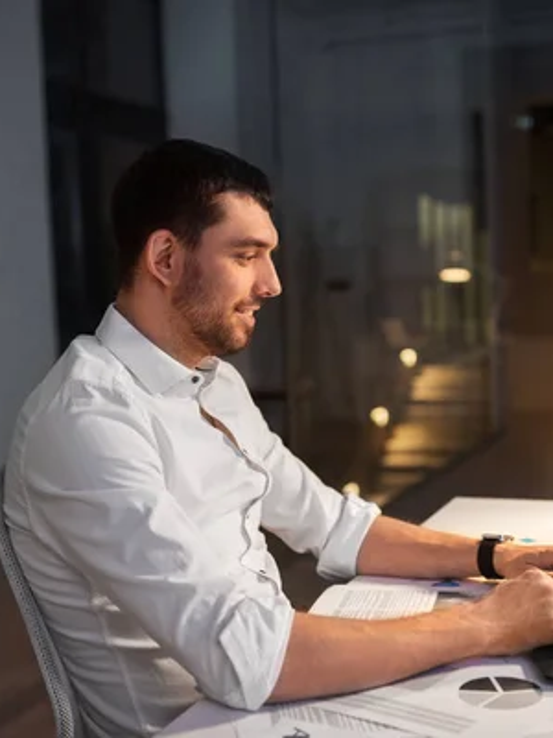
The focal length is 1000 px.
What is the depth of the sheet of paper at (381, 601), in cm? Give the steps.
Edges: (316, 599), (435, 604)
Actual size ≈ 17.0 cm
Size in pixels = √((435 − 316)² + (604 − 599)²) = 119 px
Depth = focal length × actual size ÷ size in pixels = 1000 × 17.0 ÷ 119 = 142.9 cm
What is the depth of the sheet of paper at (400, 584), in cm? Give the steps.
Edges: (347, 584), (497, 584)
Actual size ≈ 22.7 cm
Size in pixels = 497 − 347 = 150 px
Depth = focal length × actual size ÷ size in pixels = 1000 × 22.7 ÷ 150 = 151.3 cm
